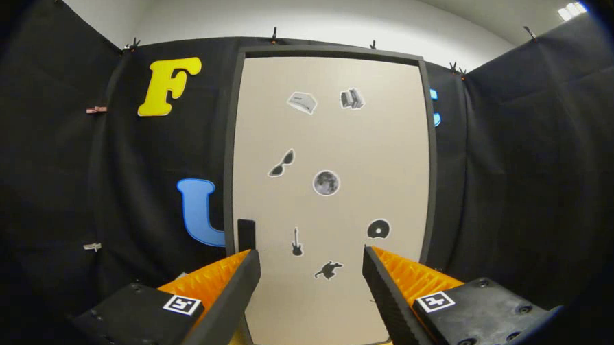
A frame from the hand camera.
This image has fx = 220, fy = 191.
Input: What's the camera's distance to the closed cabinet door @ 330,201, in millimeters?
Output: 375 millimeters.
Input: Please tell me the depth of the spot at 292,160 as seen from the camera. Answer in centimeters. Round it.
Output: 37 centimeters.
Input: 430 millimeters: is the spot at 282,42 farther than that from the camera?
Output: Yes.
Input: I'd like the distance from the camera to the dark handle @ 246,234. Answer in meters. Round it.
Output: 0.37 meters.
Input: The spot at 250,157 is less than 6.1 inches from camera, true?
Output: No.
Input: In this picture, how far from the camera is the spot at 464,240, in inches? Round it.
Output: 38 inches.
